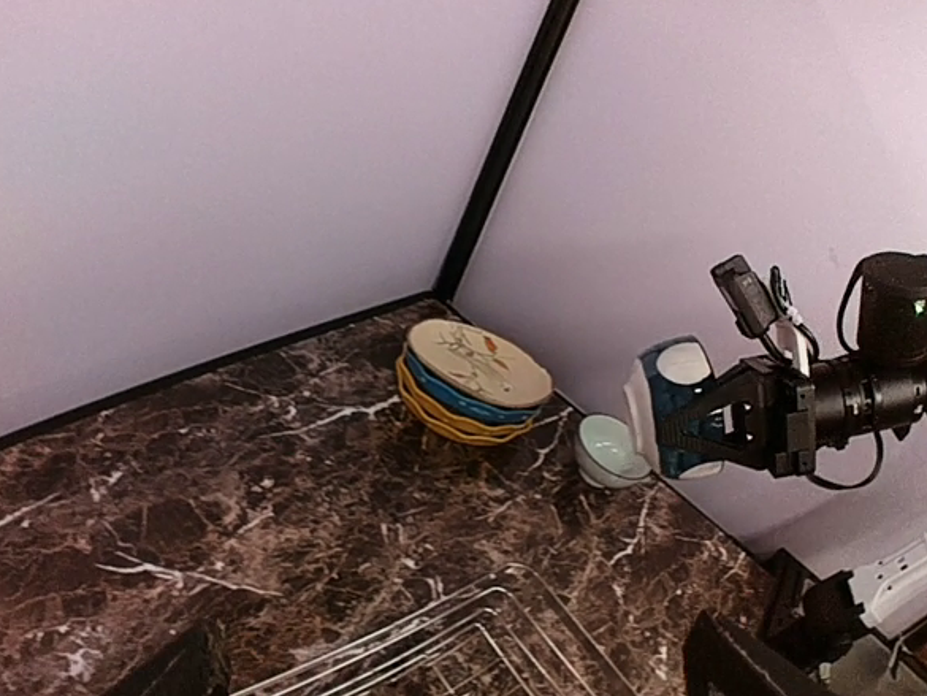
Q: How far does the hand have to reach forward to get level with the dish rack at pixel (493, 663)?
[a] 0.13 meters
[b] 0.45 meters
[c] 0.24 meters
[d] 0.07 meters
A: c
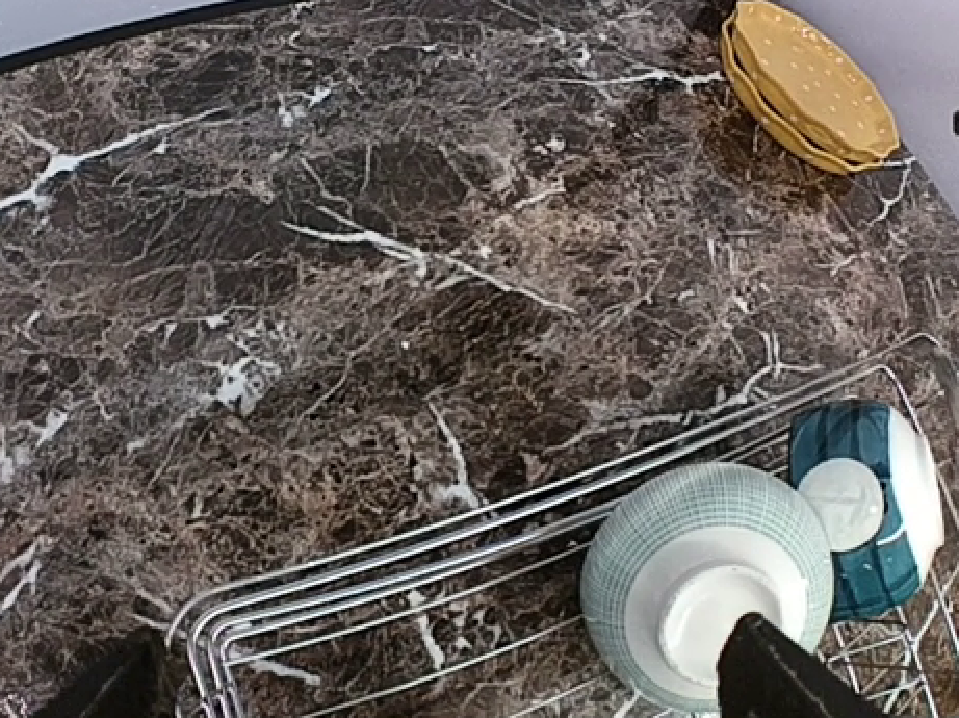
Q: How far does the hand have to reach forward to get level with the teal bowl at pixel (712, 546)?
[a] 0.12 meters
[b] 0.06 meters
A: a
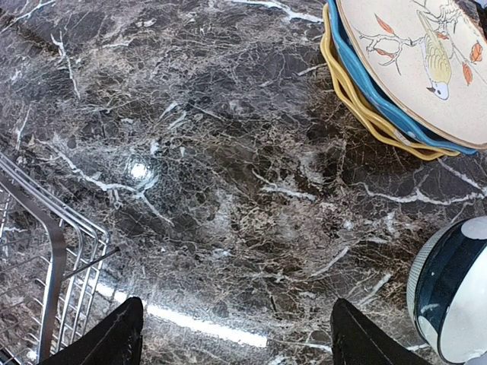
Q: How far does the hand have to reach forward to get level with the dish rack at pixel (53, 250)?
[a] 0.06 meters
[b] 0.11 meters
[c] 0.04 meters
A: c
